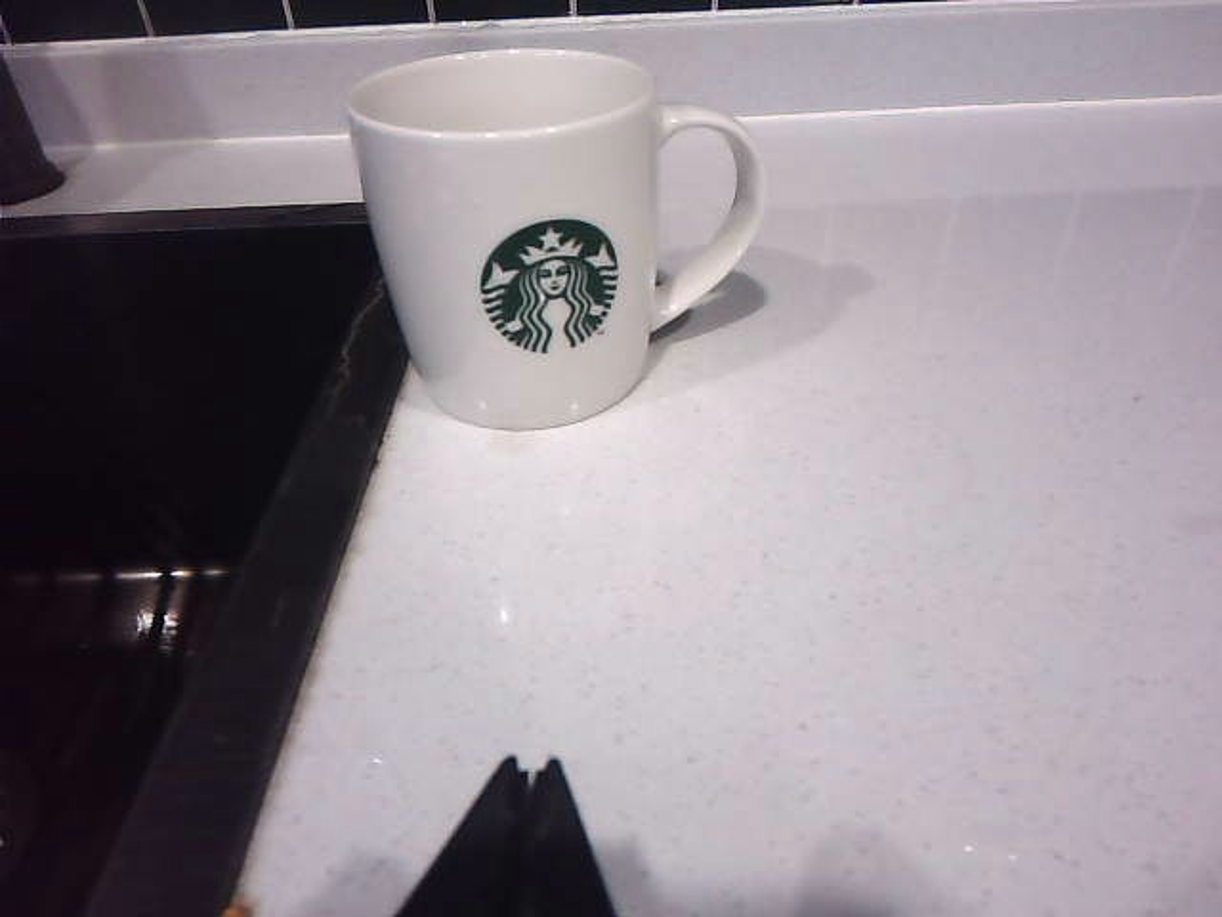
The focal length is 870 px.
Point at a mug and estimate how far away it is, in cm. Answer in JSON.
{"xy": [506, 163], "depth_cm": 20.9}
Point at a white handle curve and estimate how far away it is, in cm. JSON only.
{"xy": [715, 262], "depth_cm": 29.3}
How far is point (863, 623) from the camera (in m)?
0.204
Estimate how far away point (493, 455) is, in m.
0.260
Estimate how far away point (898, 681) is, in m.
0.191
